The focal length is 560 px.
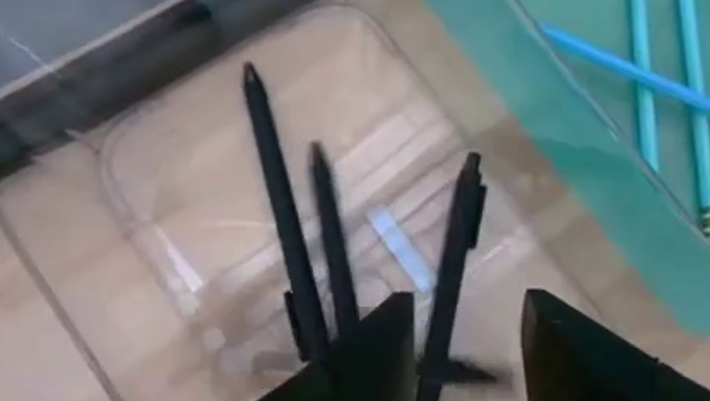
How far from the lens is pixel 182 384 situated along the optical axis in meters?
0.230

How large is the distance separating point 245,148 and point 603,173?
6.53 inches

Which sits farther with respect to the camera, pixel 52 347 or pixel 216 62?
pixel 216 62

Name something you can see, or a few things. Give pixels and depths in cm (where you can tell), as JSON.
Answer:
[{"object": "teal bin", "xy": [550, 115], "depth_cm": 25.7}, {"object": "clear bin", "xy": [158, 182]}]

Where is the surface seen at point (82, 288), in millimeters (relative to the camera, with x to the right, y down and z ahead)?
(-110, 36, 239)

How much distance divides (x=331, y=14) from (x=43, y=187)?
0.147 m

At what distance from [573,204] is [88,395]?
222 millimetres

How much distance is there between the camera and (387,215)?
0.812 ft

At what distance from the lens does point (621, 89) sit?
263 millimetres

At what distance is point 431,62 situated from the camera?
0.266 metres

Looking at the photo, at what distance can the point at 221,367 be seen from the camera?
0.231 meters

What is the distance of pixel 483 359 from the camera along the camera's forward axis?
23.3 cm

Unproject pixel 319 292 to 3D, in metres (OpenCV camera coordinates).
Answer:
(-0.015, 0.039, 0.240)

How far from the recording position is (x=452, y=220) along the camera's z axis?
0.247 metres

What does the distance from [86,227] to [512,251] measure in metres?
0.183

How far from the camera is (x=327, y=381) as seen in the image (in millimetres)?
68
